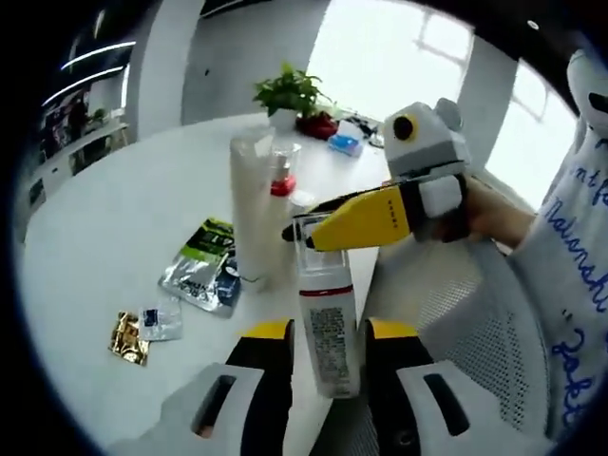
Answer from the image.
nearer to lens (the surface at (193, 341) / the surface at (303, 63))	the surface at (193, 341)
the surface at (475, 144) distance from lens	1.680 m
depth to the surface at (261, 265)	0.208 m
